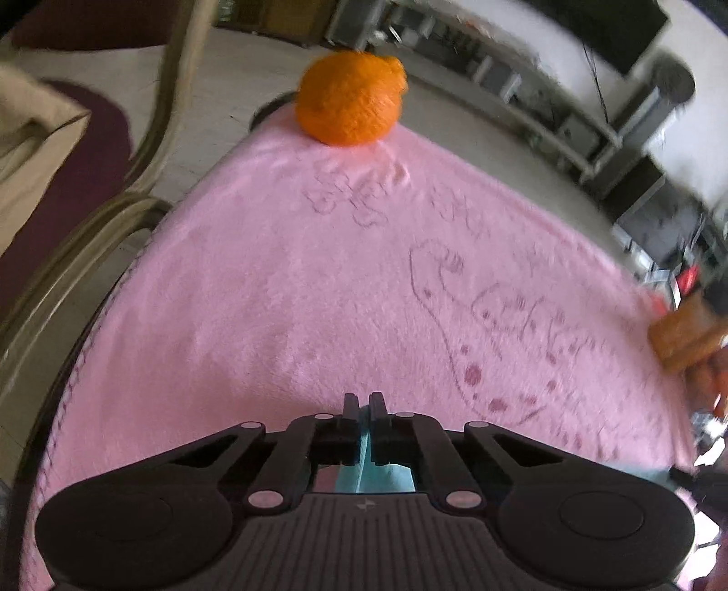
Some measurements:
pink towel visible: Yes.
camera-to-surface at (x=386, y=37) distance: 1469 mm.
